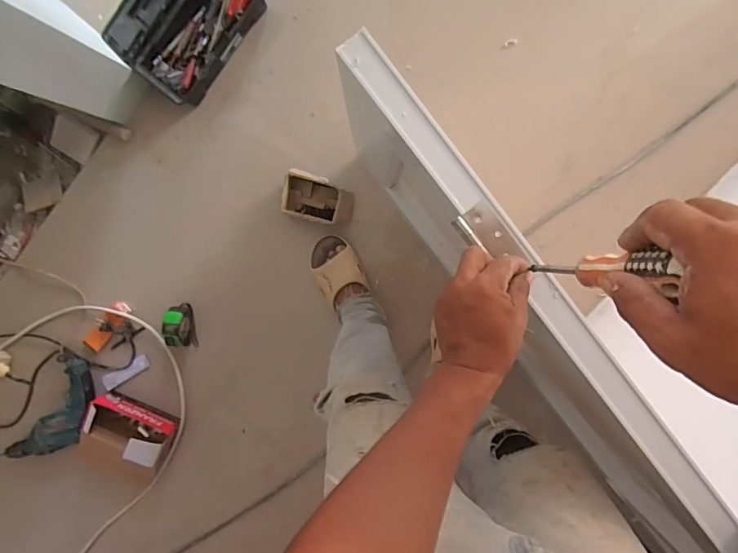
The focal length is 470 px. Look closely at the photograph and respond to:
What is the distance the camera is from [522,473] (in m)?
0.592

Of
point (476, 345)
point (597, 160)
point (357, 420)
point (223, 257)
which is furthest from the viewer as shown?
point (223, 257)

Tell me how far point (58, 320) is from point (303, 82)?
83.1 cm

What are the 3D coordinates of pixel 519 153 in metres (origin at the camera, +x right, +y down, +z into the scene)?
(0.329, -0.268, 1.022)

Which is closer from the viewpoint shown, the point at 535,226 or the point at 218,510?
the point at 535,226

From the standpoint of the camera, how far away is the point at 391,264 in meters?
1.096

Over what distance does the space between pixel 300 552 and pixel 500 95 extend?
3.165 feet

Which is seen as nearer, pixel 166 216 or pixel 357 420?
pixel 357 420

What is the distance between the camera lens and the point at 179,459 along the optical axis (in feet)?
3.847

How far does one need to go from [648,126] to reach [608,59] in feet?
0.535

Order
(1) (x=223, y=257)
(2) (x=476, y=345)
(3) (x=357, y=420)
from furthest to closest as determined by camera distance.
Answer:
(1) (x=223, y=257) > (3) (x=357, y=420) > (2) (x=476, y=345)

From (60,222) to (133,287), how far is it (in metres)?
0.236

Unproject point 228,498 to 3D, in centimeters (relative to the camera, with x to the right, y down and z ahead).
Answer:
(-35.9, 57.0, 120.1)

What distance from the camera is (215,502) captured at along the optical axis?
120.6 cm

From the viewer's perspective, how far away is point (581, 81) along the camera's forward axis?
3.257ft

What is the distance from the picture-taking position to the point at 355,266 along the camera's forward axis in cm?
101.7

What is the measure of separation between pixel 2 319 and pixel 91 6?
0.765 metres

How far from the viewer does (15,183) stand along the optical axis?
1109 millimetres

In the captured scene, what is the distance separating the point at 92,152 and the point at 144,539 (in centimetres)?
98.8

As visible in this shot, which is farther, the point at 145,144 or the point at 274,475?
the point at 274,475

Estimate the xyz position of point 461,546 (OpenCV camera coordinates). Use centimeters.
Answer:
(8.4, 24.5, 42.6)

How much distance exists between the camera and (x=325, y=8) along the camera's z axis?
0.962 meters

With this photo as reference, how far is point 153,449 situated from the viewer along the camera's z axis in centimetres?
108.5
